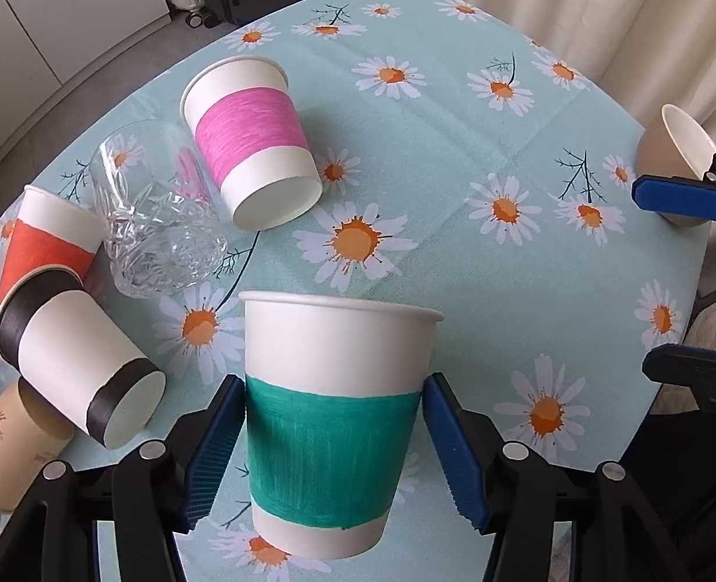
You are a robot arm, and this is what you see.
Depth of the green-banded cup near (335, 419) from the viewer? Around 0.098 m
the depth at the pink-banded cup near (254, 142)? Around 0.167 m
Say how far the pink-banded cup near (254, 142) is from the point at (97, 82). Around 1.325 m
Of the black-rimmed cup near (75, 362) and the point at (383, 473), which one is farther from the camera? The black-rimmed cup near (75, 362)
How far is the black-rimmed cup near (75, 362) away from the green-banded cup near (335, 419)? Around 0.132 m
